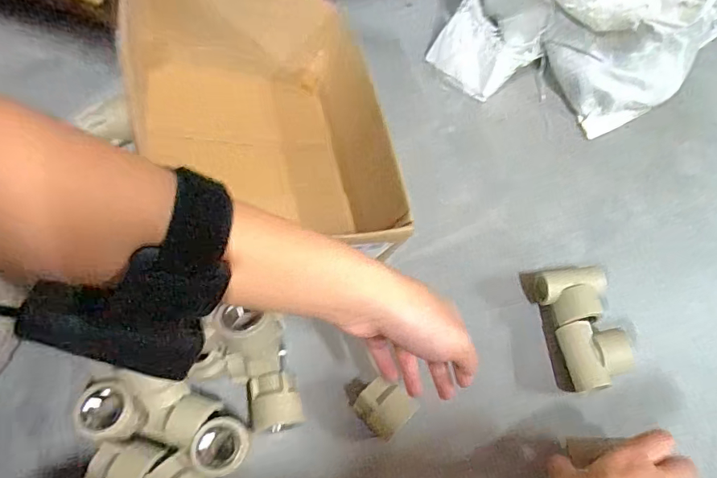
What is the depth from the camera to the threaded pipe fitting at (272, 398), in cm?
40.3
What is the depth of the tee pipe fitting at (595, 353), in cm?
43.4
